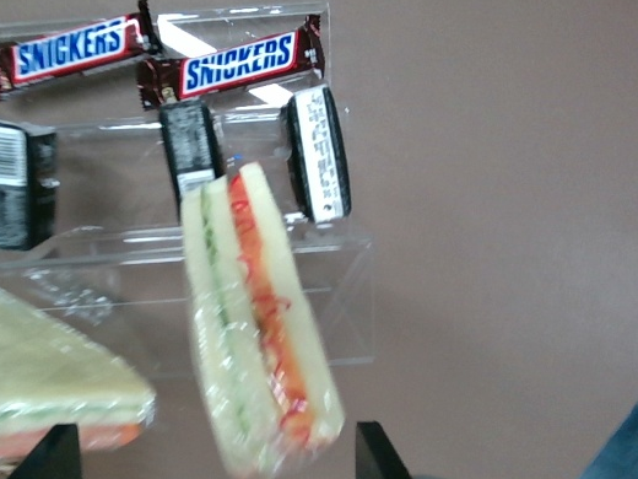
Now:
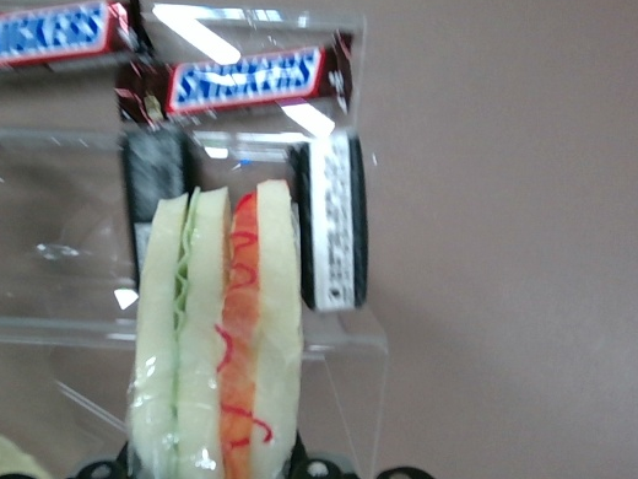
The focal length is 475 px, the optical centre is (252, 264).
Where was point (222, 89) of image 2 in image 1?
[222, 72]
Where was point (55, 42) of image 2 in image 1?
[87, 53]
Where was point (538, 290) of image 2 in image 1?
[502, 208]
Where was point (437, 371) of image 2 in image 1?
[428, 288]
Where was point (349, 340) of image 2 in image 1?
[350, 270]
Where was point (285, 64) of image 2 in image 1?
[269, 47]
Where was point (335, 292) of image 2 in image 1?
[328, 206]
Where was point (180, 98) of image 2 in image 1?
[190, 85]
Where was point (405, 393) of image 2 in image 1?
[403, 310]
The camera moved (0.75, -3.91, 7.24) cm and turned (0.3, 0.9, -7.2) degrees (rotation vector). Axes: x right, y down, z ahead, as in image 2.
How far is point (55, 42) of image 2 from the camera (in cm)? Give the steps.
Match in image 1: (87, 53)
Lens distortion: small
Corrected for the turn = (87, 53) rotated by (-0.3, -0.9, 7.2) degrees = (107, 35)
Disparity in x = 107 - 55 = 52 px
Pixels from centre = 107 - 252 = -145 px
Depth = (focal length * move right - pixels from centre * move ahead) / disparity = (475 * 0.75 - (-145) * 7.24) / 52 = (356.25 - (-1049.8)) / 52 = 1406.05 / 52 = 27.0 cm
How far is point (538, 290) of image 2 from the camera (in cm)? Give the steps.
Match in image 1: (502, 208)
Lens distortion: small
Corrected for the turn = (502, 208) rotated by (-0.3, -0.9, 7.2) degrees = (497, 242)
Disparity in y = 242 - 290 = -48 px
Pixels from centre = 242 - 264 = -22 px
Depth = (focal length * move down - pixels from centre * move ahead) / disparity = (475 * (-3.91) - (-22) * 7.24) / (-48) = (-1857.25 - (-159.28)) / (-48) = -1697.97 / (-48) = 35.4 cm
